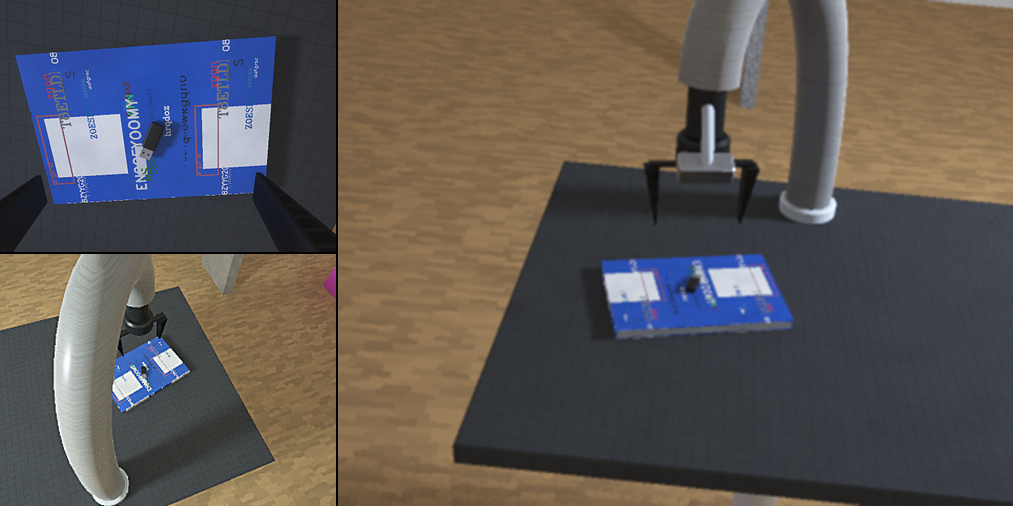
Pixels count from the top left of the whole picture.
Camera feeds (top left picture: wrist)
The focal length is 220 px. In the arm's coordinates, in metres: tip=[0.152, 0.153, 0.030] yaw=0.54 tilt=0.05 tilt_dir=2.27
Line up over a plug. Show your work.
Plug: pixel (151, 140)
Going straight down, the gripper lands at: (158, 122)
Error right in the image ~ -0.007 m
Error up in the image ~ -0.015 m
Image right, in the arm's axes = (cos(yaw), sin(yaw)) = (cos(0.54), sin(0.54)) = (0.858, 0.514)
Image up, in the arm's axes = (-sin(yaw), cos(yaw)) = (-0.514, 0.858)
Move = error right * image right + error up * image up = -0.007 * (0.858, 0.514) + (-0.015) * (-0.514, 0.858) = (0.002, -0.016) m
Target = tip + move = (0.152, 0.153) + (0.002, -0.016) = (0.154, 0.137) m
Length of the move = sqrt(0.002**2 + (-0.016)**2) = 0.016 m
Lined up before moving (within 0.02 m)? 0.016 < 0.02, so yes
